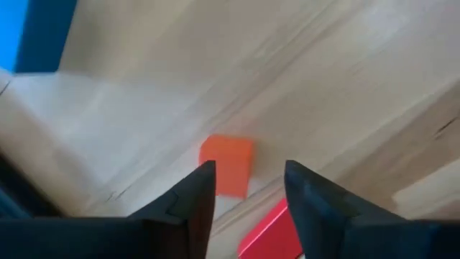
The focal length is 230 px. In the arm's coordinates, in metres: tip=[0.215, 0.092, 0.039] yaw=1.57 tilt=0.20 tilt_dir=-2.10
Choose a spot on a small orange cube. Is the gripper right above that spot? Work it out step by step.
Small orange cube: pixel (226, 165)
Spot straight below the gripper: (260, 139)
Gap right in the picture ≈ -0.021 m
Gap up in the picture ≈ -0.015 m
Picture right, in the arm's axes = (cos(yaw), sin(yaw)) = (cos(1.57), sin(1.57)) = (0.001, 1.000)
Picture up, in the arm's axes = (-sin(yaw), cos(yaw)) = (-1.000, 0.001)
Move = gap right · picture right + gap up · picture up = -0.021 · (0.001, 1.000) + (-0.015) · (-1.000, 0.001) = (0.015, -0.021) m
Goal = tip + move = (0.215, 0.092) + (0.015, -0.021) = (0.230, 0.071) m
Length of the move = √(0.015² + (-0.021)²) = 0.026 m
Lined up (within 0.02 m)? 0.026 ≥ 0.02, so no
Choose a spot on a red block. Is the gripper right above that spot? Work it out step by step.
Red block: pixel (269, 230)
Spot straight below the gripper: (260, 139)
Gap right in the picture ≈ 0.010 m
Gap up in the picture ≈ -0.067 m
Picture right, in the arm's axes = (cos(yaw), sin(yaw)) = (cos(1.57), sin(1.57)) = (0.001, 1.000)
Picture up, in the arm's axes = (-sin(yaw), cos(yaw)) = (-1.000, 0.001)
Move = gap right · picture right + gap up · picture up = 0.010 · (0.001, 1.000) + (-0.067) · (-1.000, 0.001) = (0.067, 0.010) m
Goal = tip + move = (0.215, 0.092) + (0.067, 0.010) = (0.282, 0.102) m
Length of the move = √(0.067² + 0.010²) = 0.068 m
Lined up (within 0.02 m)? 0.068 ≥ 0.02, so no
